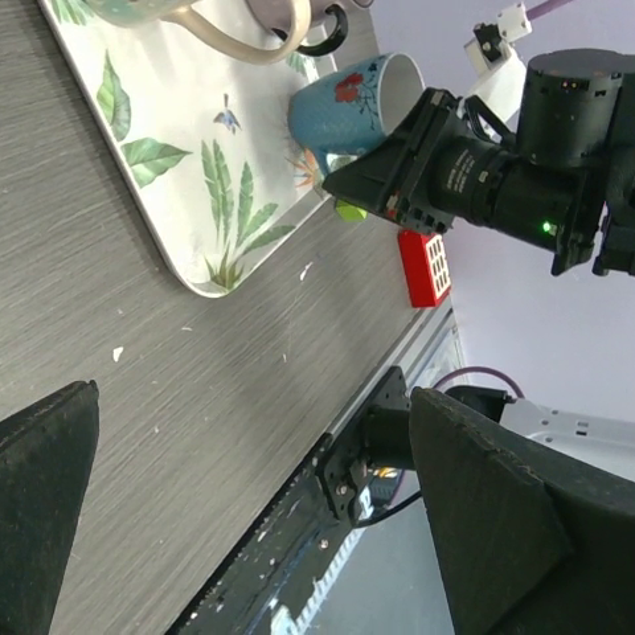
Is the 8.9 centimetres finger gap too small to fit the blue mug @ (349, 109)? Write 1 for yes and 0 for no. 0
Give the horizontal direction the floral tray @ (189, 106) has to move in to be centred in the image. Right
Which way along the image's horizontal axis does the floral tray @ (189, 106) need to go to meet the blue mug? Reply with left or right. Right
